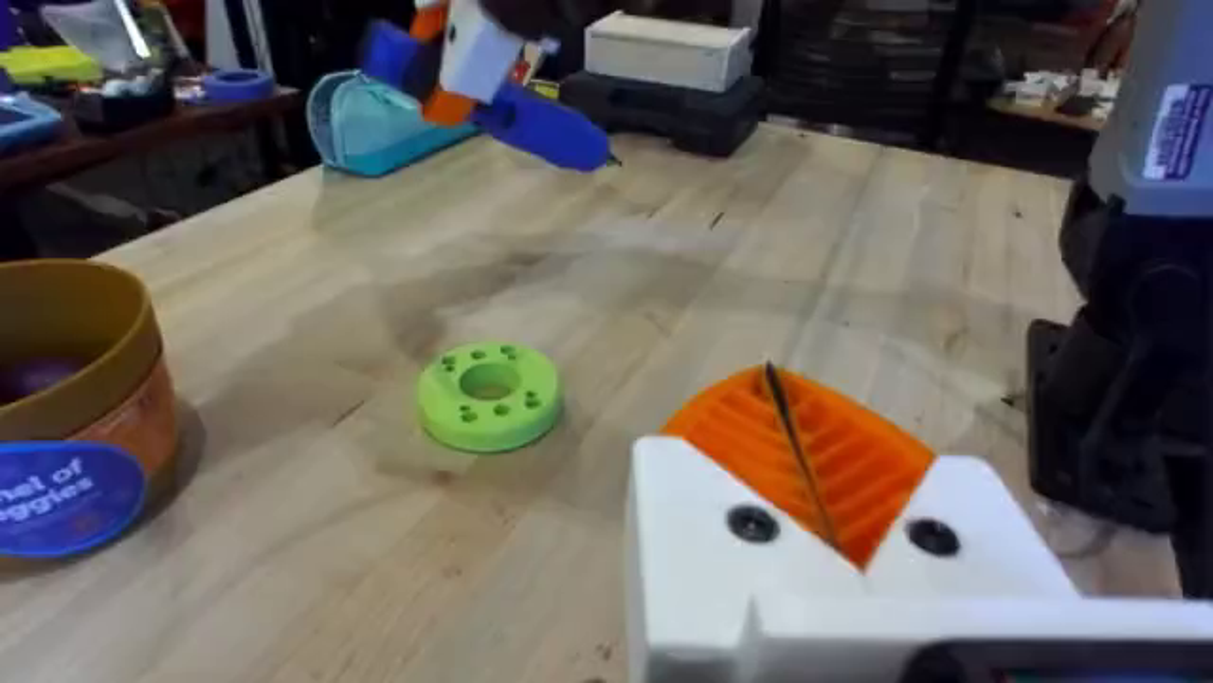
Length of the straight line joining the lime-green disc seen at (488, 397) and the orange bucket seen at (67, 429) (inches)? ~8.2 in
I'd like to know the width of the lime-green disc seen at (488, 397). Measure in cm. ~8.4 cm
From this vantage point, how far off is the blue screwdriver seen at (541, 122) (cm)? ~48.5 cm
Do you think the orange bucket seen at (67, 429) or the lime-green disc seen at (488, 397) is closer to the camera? the orange bucket
